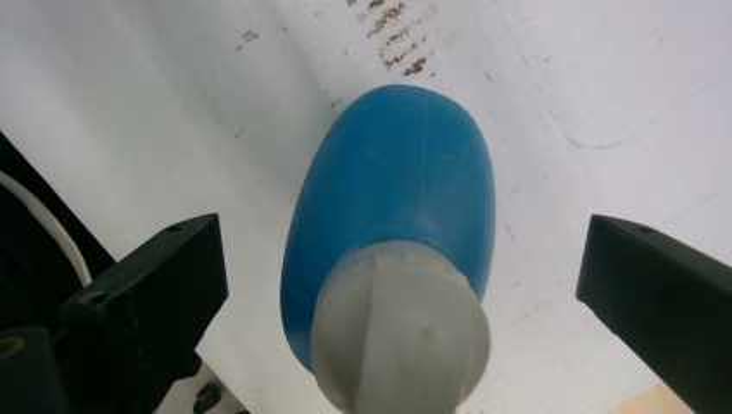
* **the bottle at (x=401, y=214) distance from lens (centimeters):** 8.1
* **depth at the spot at pixel (x=594, y=204) (centimeters):** 26.1
* **depth at the spot at pixel (x=237, y=68) (centimeters):** 23.1
* **the spot at pixel (x=491, y=288) distance from lens (centimeters):** 27.2
* **foreground pick, the spot at pixel (x=119, y=18) vs the spot at pixel (x=399, y=351):** spot at pixel (x=399, y=351)
* **distance camera to the spot at pixel (x=40, y=238) (centimeters):** 32.6
* **spatial distance the bottle at (x=401, y=214) to the spot at pixel (x=399, y=351) (centimeters):** 2.9
* **the spot at pixel (x=418, y=112) depth estimate (centimeters):** 9.1
